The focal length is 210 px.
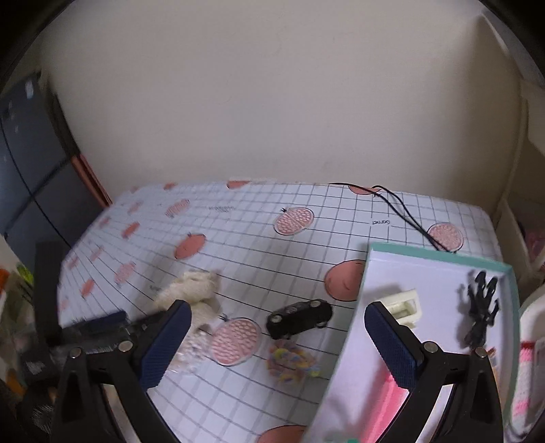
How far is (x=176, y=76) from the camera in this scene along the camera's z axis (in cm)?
39.5

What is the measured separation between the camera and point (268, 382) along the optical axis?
190mm

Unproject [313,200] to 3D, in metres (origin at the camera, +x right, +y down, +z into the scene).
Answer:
(0.069, -0.074, 0.379)

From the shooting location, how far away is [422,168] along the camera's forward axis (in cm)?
34.0

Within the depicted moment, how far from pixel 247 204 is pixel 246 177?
0.193m

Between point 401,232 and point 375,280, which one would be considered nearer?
point 375,280

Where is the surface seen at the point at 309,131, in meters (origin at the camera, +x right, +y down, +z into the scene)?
(0.071, -0.236, 0.404)

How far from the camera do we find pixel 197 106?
1.494 feet

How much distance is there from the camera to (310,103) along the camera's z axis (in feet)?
1.162

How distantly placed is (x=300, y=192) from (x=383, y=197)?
6.23 inches

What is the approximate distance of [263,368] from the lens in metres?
0.202

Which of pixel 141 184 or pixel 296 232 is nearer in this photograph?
pixel 296 232

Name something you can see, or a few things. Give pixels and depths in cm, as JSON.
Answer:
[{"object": "small black toy car", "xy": [300, 319], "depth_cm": 20.8}, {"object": "cream plastic clip", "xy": [405, 305], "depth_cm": 18.1}]

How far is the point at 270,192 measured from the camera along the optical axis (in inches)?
16.92

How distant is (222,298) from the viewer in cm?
28.2

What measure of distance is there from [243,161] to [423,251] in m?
0.481

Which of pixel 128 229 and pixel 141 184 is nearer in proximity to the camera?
pixel 128 229

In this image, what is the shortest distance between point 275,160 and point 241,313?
381 mm
